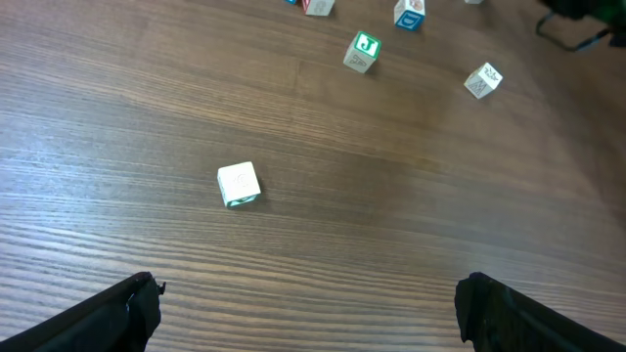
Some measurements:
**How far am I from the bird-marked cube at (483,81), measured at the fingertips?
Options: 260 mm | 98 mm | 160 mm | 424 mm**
424 mm

